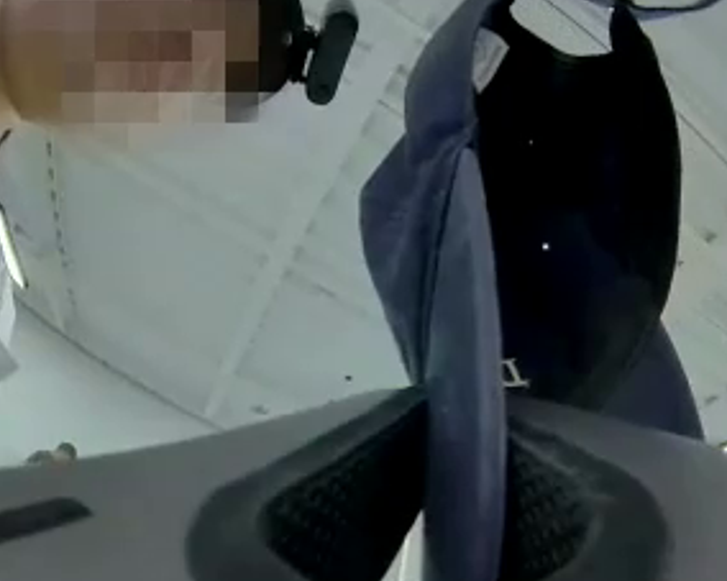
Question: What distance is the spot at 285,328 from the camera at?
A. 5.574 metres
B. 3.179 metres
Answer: B

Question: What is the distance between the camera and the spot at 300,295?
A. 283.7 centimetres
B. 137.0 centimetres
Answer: A

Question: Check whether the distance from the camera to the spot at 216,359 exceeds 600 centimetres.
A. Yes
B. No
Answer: B

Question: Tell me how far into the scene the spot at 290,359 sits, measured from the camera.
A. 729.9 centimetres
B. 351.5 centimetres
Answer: B

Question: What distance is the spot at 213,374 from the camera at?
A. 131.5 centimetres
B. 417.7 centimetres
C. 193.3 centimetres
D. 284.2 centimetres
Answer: B

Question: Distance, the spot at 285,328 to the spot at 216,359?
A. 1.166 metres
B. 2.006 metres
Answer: A

